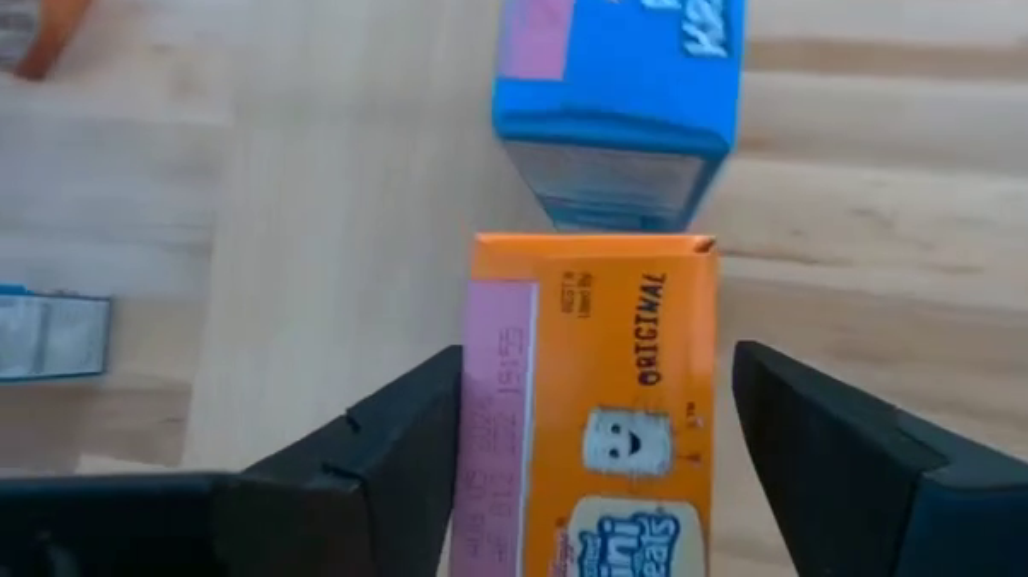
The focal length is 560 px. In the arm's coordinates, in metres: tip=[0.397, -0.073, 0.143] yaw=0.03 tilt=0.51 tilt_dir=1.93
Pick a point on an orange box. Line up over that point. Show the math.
Orange box: pixel (589, 408)
Where the gripper would land: (610, 365)
Error right in the picture ≈ -0.001 m
Error up in the picture ≈ -0.005 m
Picture right, in the arm's axes = (cos(yaw), sin(yaw)) = (cos(0.03), sin(0.03)) = (1.000, 0.030)
Picture up, in the arm's axes = (-sin(yaw), cos(yaw)) = (-0.030, 1.000)
Move = error right × picture right + error up × picture up = -0.001 × (1.000, 0.030) + (-0.005) × (-0.030, 1.000) = (-0.001, -0.005) m
Target = tip + move = (0.397, -0.073) + (-0.001, -0.005) = (0.396, -0.078) m
Length of the move = √((-0.001)² + (-0.005)²) = 0.005 m
Lined up already (within 0.02 m)? 0.005 < 0.02, so yes
